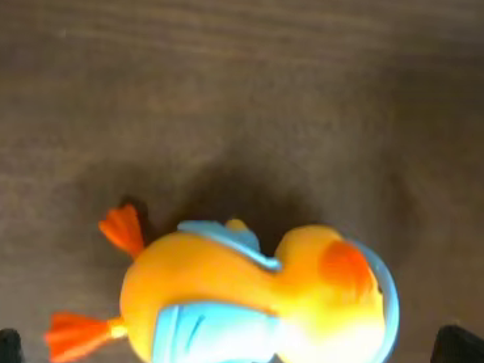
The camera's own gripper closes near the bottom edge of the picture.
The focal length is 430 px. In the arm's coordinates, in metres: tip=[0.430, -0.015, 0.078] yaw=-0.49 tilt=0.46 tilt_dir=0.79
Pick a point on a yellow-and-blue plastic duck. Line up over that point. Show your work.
Yellow-and-blue plastic duck: pixel (265, 309)
Spot straight below the gripper: (212, 304)
Offset right in the picture ≈ 0.018 m
Offset up in the picture ≈ -0.004 m
Picture right, in the arm's axes = (cos(yaw), sin(yaw)) = (cos(-0.49), sin(-0.49)) = (0.882, -0.471)
Picture up, in the arm's axes = (-sin(yaw), cos(yaw)) = (0.471, 0.882)
Move = offset right × picture right + offset up × picture up = 0.018 × (0.882, -0.471) + (-0.004) × (0.471, 0.882) = (0.014, -0.012) m
New position = tip + move = (0.430, -0.015) + (0.014, -0.012) = (0.444, -0.027) m
Distance to move = √(0.014² + (-0.012)²) = 0.018 m
Lined up to begin with (within 0.02 m)? 0.018 < 0.02, so yes
